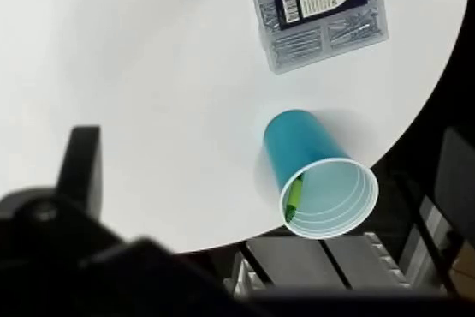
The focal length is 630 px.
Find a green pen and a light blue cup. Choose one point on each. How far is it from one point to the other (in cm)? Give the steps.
Green pen: at (295, 186), depth ≈ 61.9 cm
Light blue cup: at (337, 203), depth ≈ 63.5 cm
Gap across the image ≈ 5.0 cm
Depth gap = 63.5 - 61.9 = 1.6 cm
Straight-line distance = √(gap across the image² + depth gap²) = √(5.0² + 1.6²) = 5.2 cm
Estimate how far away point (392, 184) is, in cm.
167.1
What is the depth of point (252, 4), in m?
0.614
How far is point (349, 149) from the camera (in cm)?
70.9
